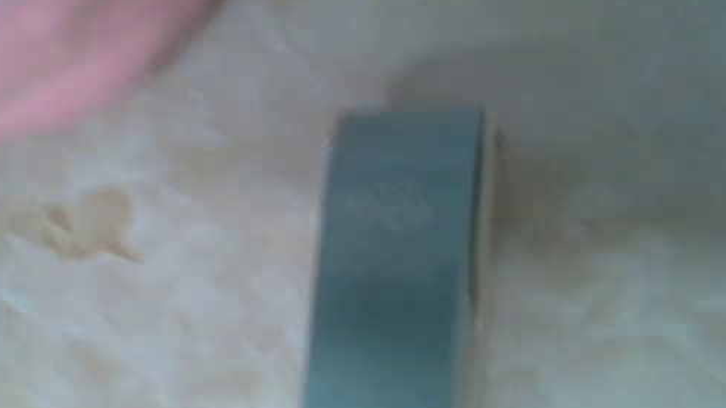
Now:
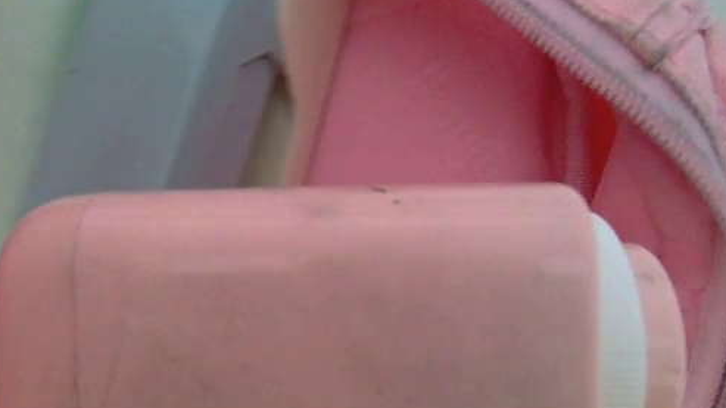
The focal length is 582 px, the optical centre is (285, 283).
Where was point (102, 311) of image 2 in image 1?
out of view
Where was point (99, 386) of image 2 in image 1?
out of view
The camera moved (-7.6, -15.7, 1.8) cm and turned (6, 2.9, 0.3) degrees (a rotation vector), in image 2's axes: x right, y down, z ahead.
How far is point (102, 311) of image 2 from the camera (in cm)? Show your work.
Same point in image 1: out of view, so can't triangulate
Depth: about 5.7 cm
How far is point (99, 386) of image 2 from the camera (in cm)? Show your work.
Same point in image 1: out of view, so can't triangulate
Depth: about 5.7 cm
